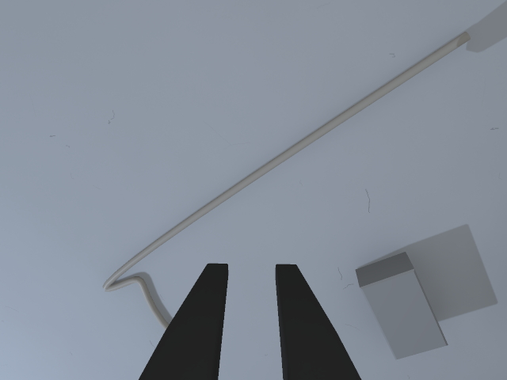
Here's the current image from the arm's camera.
Q1. Along the tool's pointing axis, how far past the tip is the spot at pixel (x=231, y=15)?
a. 6 inches b. 3 inches
A1. b

Q2. With respect to the gripper, is the block located on the left or on the right?
a. right b. left
A2. a

Q3. what's the side-to-side gap from the fingers to the spot at pixel (x=85, y=270)
a. right: 4 inches b. left: 4 inches
A3. b

Q4. In the approach direction, what's the distance between the fingertips and the spot at pixel (x=85, y=270)?
a. 4 inches b. 3 inches
A4. b

Q5. Is the robot's tool lined up with the spot at pixel (x=231, y=15), allowing 2 inches of error?
a. Yes b. No
A5. b

Q6. Checking alignment with the spot at pixel (x=402, y=118): does the arm go left or right?
a. left b. right
A6. b

